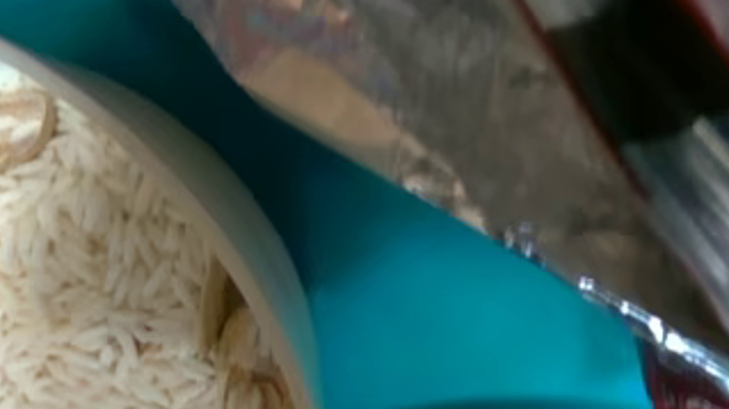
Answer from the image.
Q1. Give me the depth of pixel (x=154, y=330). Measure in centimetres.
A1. 11.0 centimetres

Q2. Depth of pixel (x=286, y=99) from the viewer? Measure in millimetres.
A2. 82 millimetres

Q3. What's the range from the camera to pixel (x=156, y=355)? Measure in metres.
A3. 0.111 metres

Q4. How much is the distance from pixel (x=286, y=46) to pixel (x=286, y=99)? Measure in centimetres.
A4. 0.6 centimetres

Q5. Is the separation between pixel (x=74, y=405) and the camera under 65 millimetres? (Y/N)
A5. N

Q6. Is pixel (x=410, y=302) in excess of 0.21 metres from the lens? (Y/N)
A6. N

